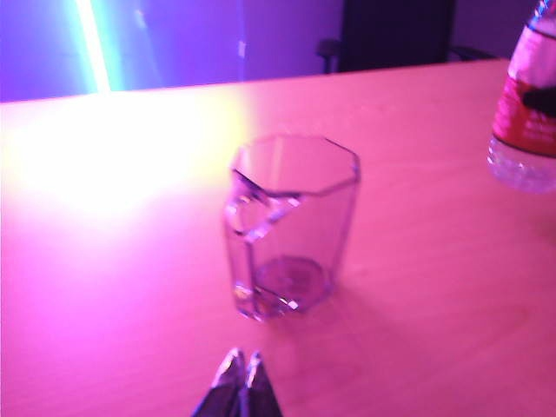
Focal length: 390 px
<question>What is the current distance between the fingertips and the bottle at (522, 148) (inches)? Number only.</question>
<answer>12.6</answer>
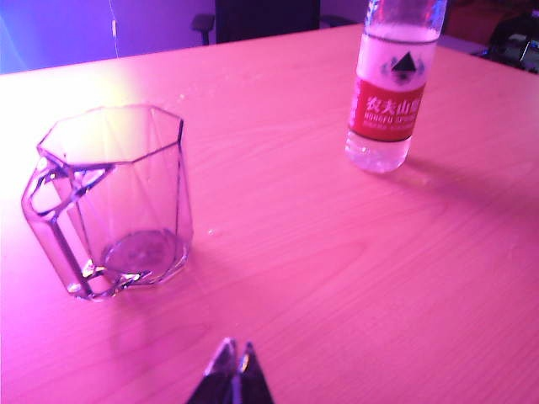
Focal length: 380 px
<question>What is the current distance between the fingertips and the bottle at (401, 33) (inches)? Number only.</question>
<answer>11.3</answer>
